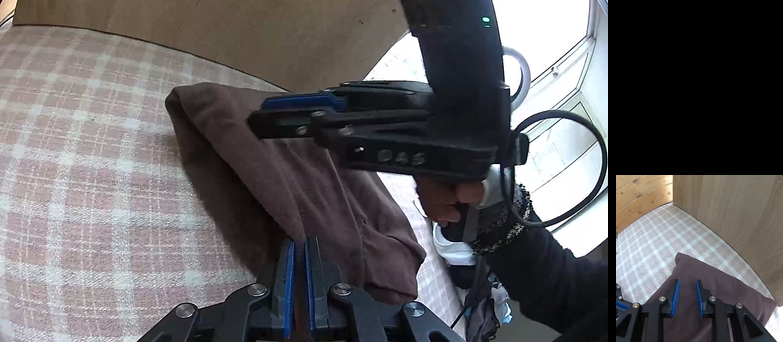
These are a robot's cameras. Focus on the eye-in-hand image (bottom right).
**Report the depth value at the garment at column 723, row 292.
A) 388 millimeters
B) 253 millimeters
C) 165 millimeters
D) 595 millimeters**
C) 165 millimeters

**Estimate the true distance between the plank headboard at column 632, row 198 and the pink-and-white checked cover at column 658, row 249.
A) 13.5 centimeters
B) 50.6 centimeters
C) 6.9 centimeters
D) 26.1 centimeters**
D) 26.1 centimeters

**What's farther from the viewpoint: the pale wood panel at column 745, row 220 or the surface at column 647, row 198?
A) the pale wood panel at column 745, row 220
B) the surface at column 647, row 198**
B) the surface at column 647, row 198

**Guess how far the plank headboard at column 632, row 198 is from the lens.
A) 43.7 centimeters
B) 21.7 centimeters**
B) 21.7 centimeters

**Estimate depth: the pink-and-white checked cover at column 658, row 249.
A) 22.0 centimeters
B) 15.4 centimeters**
A) 22.0 centimeters

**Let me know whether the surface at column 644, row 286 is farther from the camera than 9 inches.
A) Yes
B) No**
B) No

